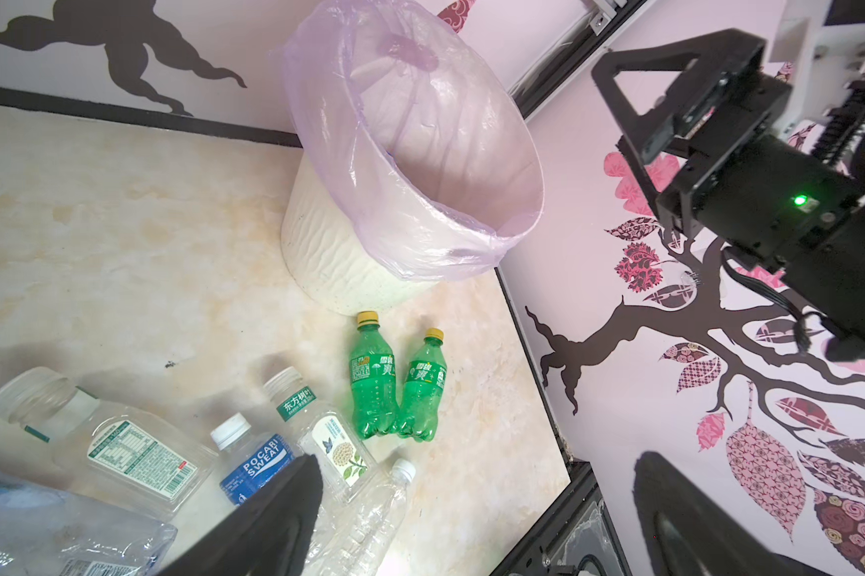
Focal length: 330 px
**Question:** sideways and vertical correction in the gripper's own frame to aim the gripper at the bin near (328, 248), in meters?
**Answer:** It's 0.163 m left and 0.048 m down in the gripper's frame.

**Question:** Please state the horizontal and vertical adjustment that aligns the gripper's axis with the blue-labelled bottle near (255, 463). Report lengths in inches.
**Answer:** Shift 8.5 in left and 8.4 in down.

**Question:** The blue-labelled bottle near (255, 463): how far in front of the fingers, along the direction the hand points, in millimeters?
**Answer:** Estimated 164 mm.

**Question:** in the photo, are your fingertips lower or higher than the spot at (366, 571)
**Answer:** The fingertips are higher in the photo.

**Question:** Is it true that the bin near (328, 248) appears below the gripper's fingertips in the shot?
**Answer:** No.

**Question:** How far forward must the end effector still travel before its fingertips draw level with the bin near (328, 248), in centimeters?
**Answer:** Close to 29.8 cm.

